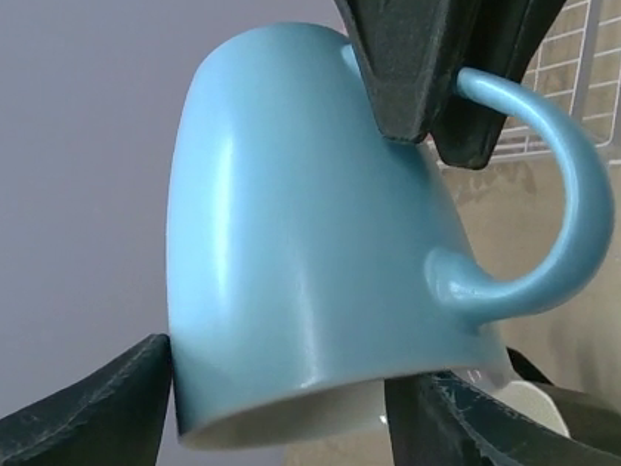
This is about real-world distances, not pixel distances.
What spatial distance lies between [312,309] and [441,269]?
2.7cm

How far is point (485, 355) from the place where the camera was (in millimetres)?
118

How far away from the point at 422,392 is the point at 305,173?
0.05 meters

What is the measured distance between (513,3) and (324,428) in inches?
4.91

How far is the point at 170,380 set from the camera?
142 mm

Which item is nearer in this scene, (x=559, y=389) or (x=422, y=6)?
(x=422, y=6)

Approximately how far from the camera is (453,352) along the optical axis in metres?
0.11

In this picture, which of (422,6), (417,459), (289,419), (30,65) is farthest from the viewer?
(30,65)

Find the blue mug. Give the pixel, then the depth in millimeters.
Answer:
(287, 218), 119 millimeters

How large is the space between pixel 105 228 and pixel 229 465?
348 mm

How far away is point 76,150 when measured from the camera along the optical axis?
0.64 metres

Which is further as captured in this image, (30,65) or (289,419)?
(30,65)

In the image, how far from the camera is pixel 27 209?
2.016 ft

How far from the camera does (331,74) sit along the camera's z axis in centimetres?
14.0

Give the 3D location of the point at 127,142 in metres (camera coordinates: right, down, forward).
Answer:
(-0.213, -0.105, 0.673)

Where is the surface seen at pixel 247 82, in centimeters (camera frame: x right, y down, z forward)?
(-1.5, -3.6, 14.0)

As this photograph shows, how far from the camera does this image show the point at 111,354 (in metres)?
0.66

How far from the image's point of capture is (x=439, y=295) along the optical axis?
0.11 m
